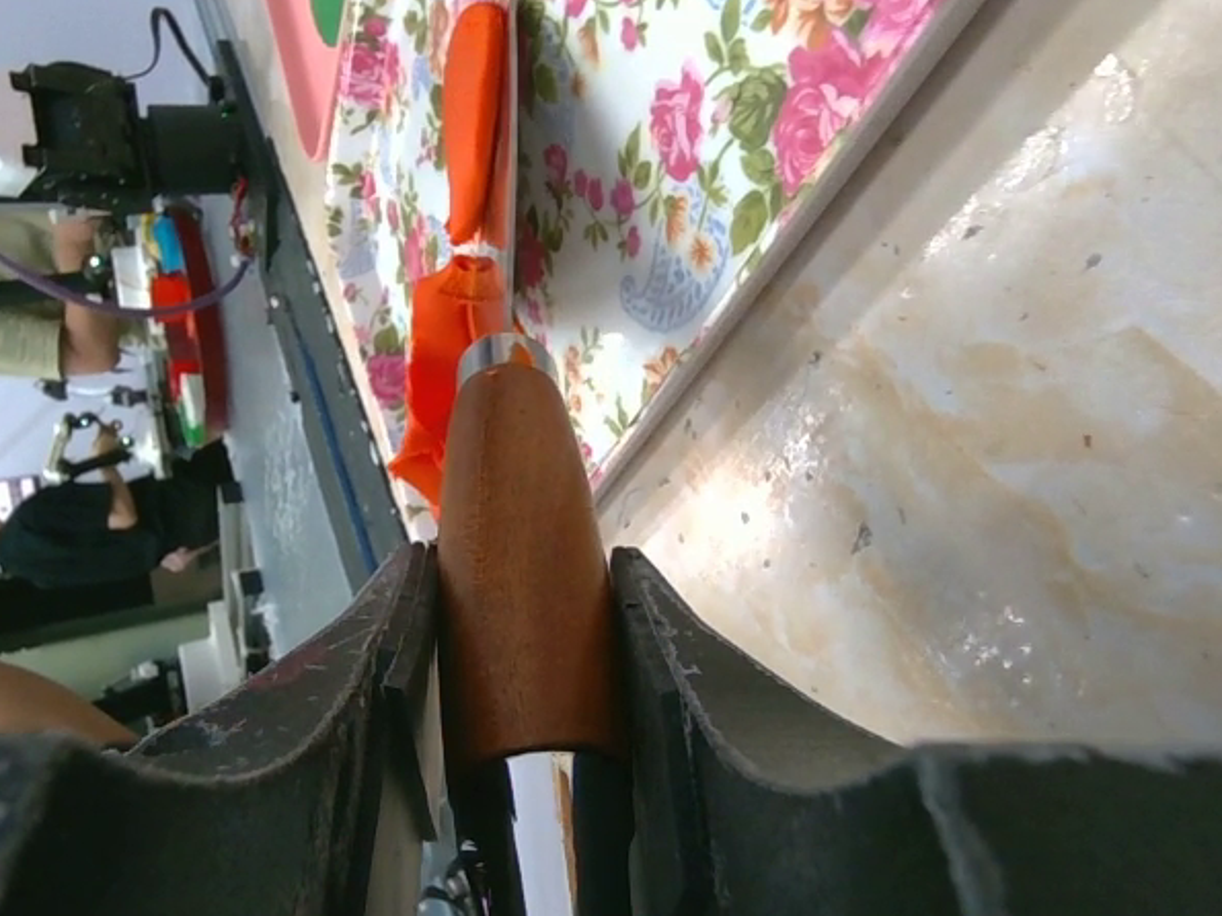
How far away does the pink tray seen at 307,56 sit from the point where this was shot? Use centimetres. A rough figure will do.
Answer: Approximately 42 cm.
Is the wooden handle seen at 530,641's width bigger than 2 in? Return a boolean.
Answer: False
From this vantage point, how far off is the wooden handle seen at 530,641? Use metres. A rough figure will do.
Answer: Approximately 0.11 m.
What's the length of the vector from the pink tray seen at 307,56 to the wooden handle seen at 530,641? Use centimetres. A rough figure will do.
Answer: Approximately 39 cm.
